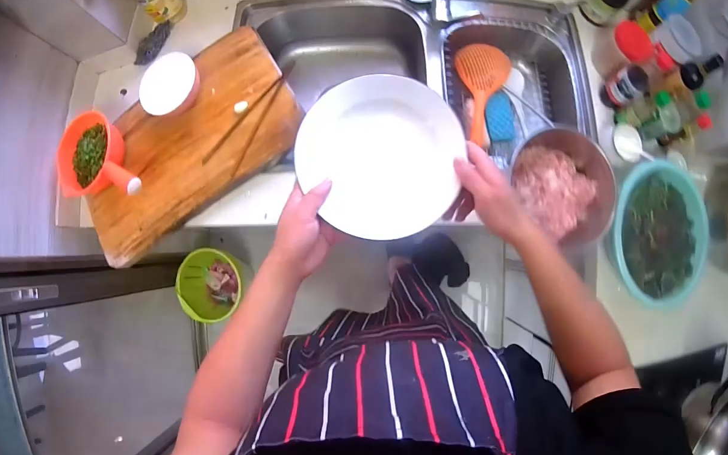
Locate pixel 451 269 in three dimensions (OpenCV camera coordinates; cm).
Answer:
(34.4, 16.6, 141.7)

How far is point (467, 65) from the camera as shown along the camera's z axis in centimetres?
74.6

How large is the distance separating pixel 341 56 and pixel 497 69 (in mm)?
379

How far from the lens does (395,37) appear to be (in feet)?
2.616

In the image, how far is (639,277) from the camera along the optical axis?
56.3 centimetres

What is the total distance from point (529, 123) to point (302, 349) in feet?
2.315

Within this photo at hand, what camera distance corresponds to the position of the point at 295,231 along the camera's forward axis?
0.411 m

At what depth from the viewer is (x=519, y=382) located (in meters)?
0.260

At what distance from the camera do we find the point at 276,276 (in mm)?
402

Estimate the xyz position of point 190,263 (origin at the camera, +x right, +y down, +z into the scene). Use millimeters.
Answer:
(-643, 133, 1262)

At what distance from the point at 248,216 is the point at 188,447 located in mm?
484

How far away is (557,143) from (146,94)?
2.713 ft

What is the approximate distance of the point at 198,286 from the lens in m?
1.274

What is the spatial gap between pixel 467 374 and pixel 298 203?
0.262m

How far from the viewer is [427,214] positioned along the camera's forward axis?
1.384 ft

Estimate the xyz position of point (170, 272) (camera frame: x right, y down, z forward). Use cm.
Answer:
(-71.4, 16.4, 122.4)

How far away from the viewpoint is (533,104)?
0.802 m
